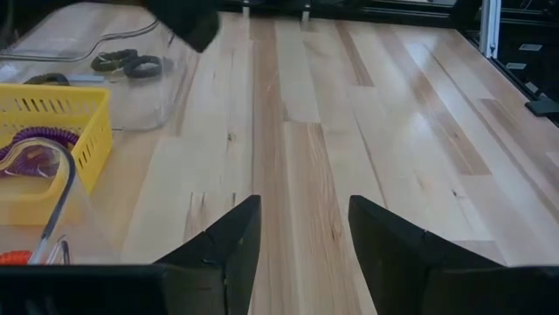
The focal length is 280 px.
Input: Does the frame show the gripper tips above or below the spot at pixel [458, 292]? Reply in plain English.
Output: In the frame, the gripper tips are above the spot at pixel [458, 292].
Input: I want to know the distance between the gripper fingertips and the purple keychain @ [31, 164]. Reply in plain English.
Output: That's about 0.258 meters.
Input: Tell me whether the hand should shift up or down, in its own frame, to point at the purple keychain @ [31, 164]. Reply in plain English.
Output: Go down.
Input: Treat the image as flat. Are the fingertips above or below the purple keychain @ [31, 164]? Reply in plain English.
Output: The fingertips appear below the purple keychain @ [31, 164] in the image.
